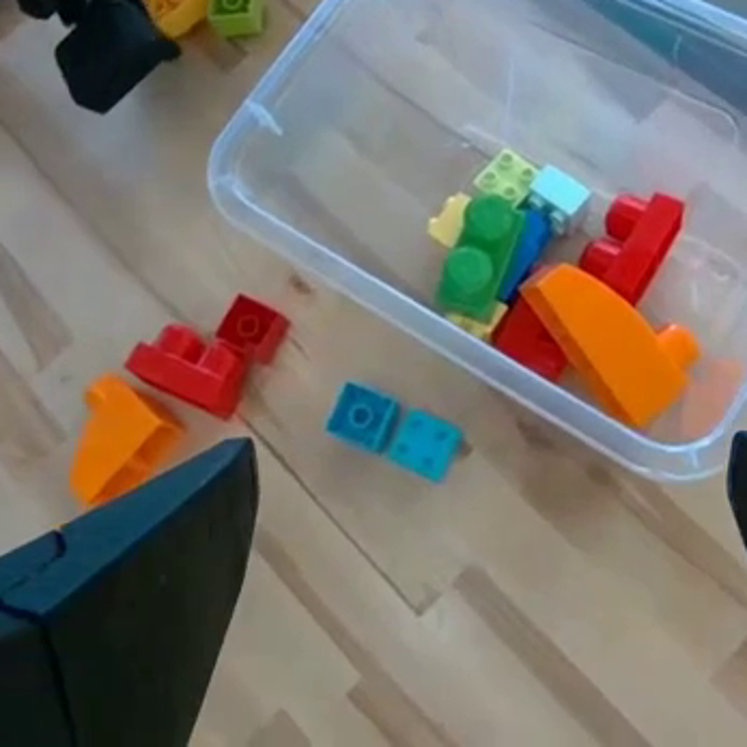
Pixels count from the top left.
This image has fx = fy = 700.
Q: With the photo rotated by two full turns, is the pale yellow block at (444, 227) to the right or left of the red block at (196, 371)?
A: right
Q: If the image were flipped so that left becomes right, which side of the pale yellow block at (444, 227) would the red block at (196, 371) be on, right or left?
A: right
Q: If each object's y is its pixel distance from the top edge of the image, which is nearer zero, the pale yellow block at (444, 227) or the red block at (196, 371)?
A: the pale yellow block
Q: Which is safer from a crop that removes the bottom part of the photo, the pale yellow block at (444, 227) or the orange block at (631, 360)?
A: the pale yellow block
Q: Which side, right or left, should the arm veer to deliberately nudge the orange block at (631, 360)?
A: right
